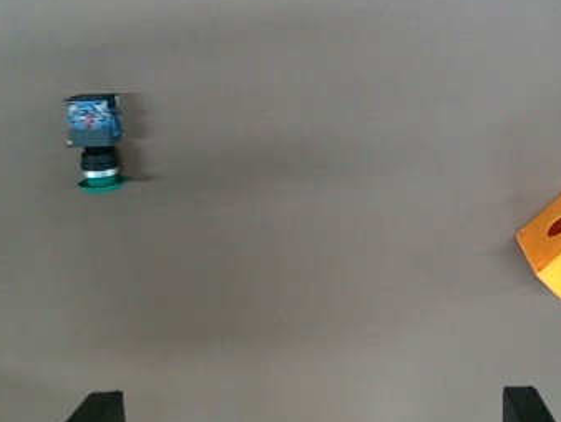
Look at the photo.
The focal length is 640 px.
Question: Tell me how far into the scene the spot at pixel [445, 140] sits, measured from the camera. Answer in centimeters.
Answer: 52.5 cm.

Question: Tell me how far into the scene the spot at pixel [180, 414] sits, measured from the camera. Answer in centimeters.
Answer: 67.1 cm.

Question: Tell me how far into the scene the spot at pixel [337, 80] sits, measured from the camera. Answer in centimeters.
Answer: 51.6 cm.

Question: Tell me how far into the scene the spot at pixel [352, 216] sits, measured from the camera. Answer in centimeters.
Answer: 56.3 cm.

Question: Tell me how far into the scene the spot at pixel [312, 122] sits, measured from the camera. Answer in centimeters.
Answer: 53.3 cm.

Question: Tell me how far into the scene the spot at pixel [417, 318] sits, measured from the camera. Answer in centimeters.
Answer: 59.8 cm.

